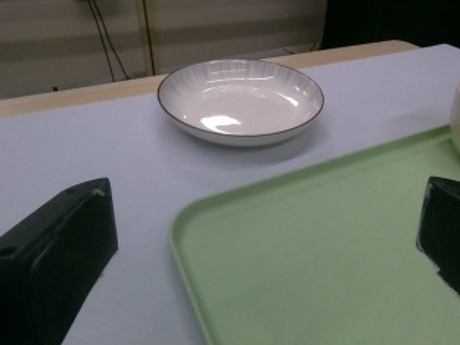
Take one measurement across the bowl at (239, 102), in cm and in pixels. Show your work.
Actual size: about 17.2 cm
Opposite edges: (159, 102), (323, 102)
Apparent size = 323 - 159 = 164 px
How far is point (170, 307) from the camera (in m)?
0.192
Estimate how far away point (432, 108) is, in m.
0.393
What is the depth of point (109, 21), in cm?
128.7
